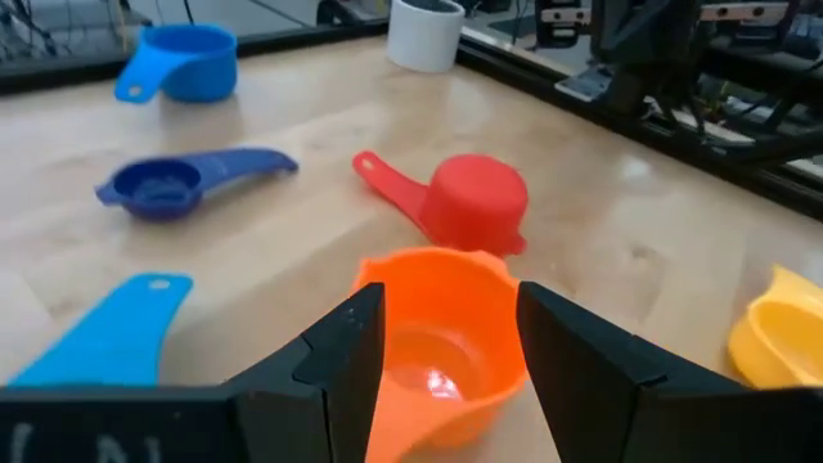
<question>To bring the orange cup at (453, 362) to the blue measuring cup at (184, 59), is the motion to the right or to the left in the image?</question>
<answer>left</answer>
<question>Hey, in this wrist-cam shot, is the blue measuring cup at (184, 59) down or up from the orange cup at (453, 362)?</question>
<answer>up</answer>
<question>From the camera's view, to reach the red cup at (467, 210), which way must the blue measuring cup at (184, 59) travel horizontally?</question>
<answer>right</answer>
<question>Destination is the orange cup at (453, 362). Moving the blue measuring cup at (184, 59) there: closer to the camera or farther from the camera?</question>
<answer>closer</answer>
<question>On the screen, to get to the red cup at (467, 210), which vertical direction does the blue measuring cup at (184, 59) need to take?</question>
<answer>down</answer>
